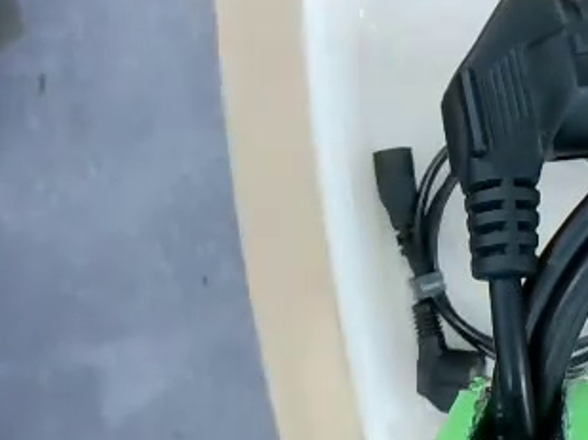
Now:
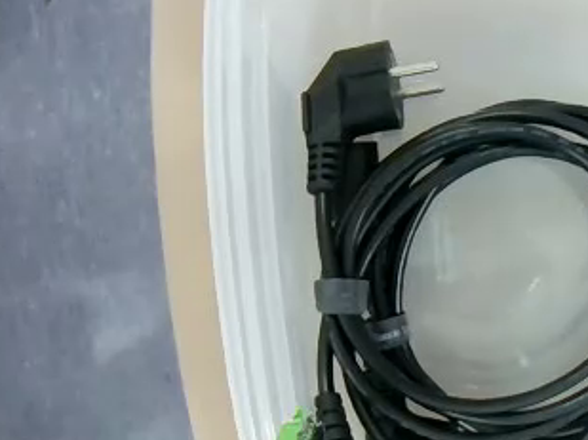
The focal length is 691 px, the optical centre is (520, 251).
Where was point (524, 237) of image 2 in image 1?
hidden
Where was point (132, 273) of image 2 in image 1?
[140, 339]
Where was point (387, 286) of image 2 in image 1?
[424, 249]
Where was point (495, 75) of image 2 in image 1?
hidden
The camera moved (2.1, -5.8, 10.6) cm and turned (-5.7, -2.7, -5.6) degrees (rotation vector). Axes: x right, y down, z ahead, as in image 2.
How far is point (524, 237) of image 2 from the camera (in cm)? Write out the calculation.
In image 1: hidden, so can't triangulate
Estimated depth: about 31.4 cm
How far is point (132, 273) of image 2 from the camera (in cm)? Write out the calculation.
In image 1: (140, 339)
Lens distortion: too large to triangulate
Estimated depth: about 109.3 cm
